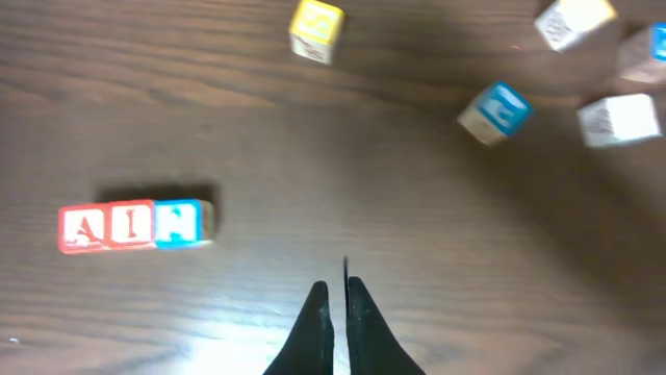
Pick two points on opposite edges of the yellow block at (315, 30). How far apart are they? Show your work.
Physical size ≈ 3.5 cm
Edges: (291, 23), (338, 37)
Size in pixels = √((338 - 291)² + (37 - 23)²) = 49 px
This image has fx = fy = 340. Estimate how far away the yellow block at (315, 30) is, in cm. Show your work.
Depth = focal length × physical size / size in pixels = 340 × 3.5 / 49 = 24.3 cm
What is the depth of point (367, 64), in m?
0.270
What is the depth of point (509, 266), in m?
0.254
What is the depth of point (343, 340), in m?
0.243
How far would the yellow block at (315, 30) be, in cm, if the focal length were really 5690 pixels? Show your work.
Depth = focal length × physical size / size in pixels = 5690 × 3.5 / 49 = 406.4 cm
